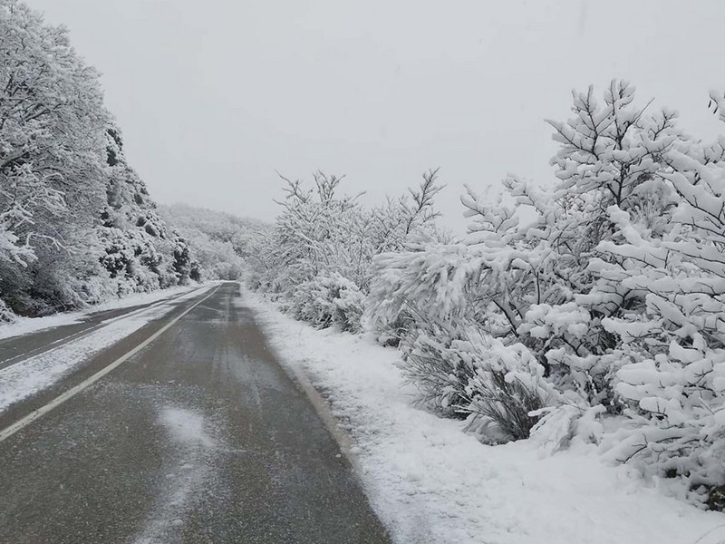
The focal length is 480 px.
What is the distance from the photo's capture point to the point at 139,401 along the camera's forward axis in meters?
5.76

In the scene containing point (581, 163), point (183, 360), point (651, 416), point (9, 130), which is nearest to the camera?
point (651, 416)

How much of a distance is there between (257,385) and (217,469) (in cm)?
302

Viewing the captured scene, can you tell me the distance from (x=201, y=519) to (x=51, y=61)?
702 inches

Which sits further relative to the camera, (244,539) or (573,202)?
(573,202)

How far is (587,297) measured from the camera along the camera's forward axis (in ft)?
14.4

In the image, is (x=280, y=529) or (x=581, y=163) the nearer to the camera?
(x=280, y=529)

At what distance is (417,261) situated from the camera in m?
5.03

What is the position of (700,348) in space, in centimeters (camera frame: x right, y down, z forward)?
(206, 47, 294)

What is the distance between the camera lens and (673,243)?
9.53 ft

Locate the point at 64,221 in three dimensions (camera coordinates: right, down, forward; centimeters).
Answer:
(-1051, -177, 1713)

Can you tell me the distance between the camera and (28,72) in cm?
1575

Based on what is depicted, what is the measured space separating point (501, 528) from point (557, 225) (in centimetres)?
321

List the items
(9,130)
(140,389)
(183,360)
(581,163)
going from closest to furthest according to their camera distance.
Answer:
(581,163)
(140,389)
(183,360)
(9,130)

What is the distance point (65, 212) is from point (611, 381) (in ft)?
57.7

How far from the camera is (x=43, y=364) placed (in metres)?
7.71

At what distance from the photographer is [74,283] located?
62.6ft

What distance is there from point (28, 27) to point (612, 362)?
19410mm

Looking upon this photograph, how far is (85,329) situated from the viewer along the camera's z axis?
12.7 metres

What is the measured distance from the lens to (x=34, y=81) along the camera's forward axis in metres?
15.9

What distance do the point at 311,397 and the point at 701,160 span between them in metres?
4.98

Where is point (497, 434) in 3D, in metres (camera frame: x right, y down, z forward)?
(1.28, 1.53, 4.55)

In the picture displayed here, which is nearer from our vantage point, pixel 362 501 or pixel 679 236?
pixel 362 501
